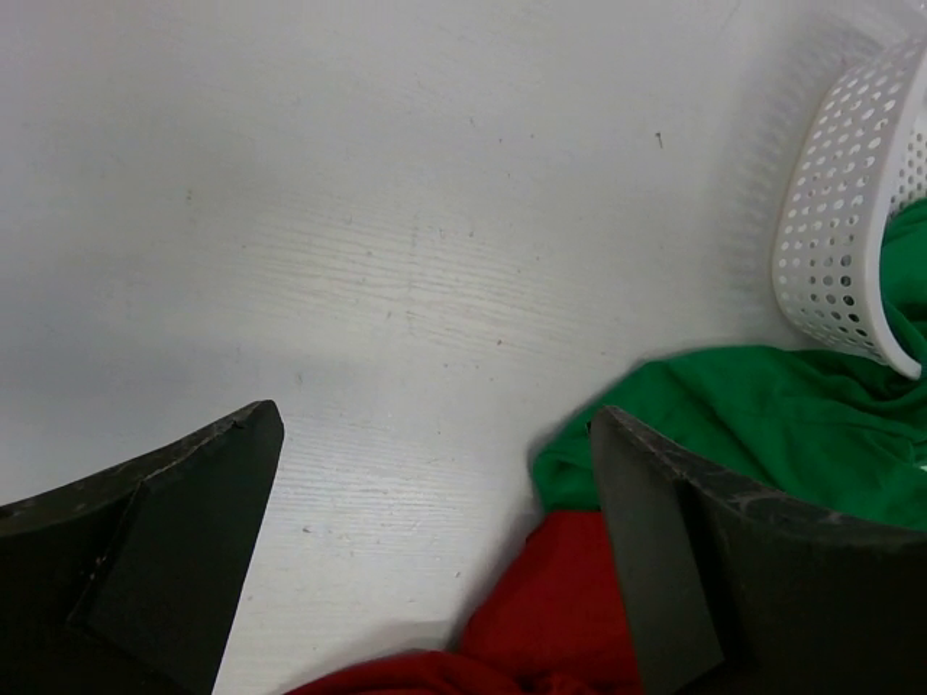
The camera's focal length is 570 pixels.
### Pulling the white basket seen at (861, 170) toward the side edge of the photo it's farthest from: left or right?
Left

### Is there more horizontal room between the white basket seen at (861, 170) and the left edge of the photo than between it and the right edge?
Yes

